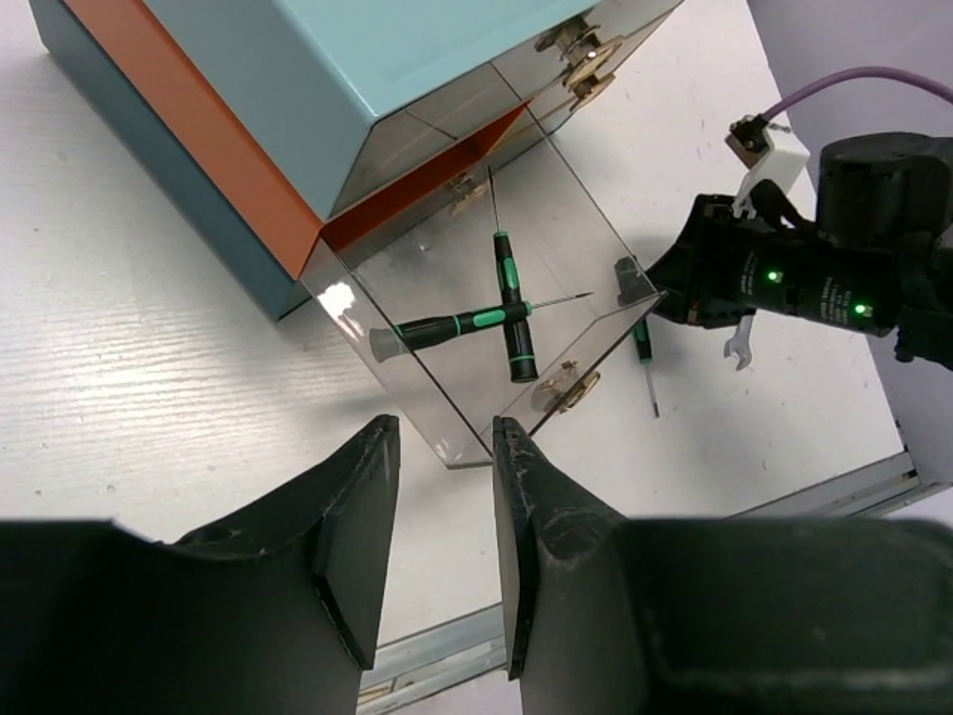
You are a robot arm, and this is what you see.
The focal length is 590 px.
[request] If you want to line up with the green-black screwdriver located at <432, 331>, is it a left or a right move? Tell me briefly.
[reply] Looks like left.
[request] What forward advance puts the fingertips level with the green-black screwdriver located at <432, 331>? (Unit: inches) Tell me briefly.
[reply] Around 5.5 inches forward.
